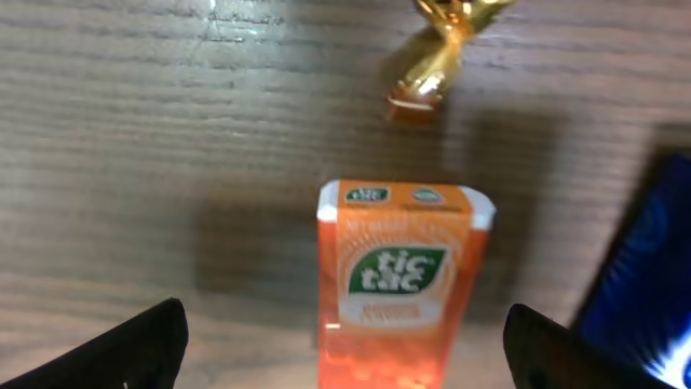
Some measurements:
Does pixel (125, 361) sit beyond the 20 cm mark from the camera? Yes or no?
no
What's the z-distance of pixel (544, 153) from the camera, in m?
It's about 0.085 m away.
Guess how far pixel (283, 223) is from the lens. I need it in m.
It's 0.093 m away.
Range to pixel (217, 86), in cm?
Close to 7.8 cm.
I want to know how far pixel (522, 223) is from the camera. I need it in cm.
9.3 cm.
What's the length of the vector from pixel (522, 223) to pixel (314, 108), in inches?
It's about 2.5 in.
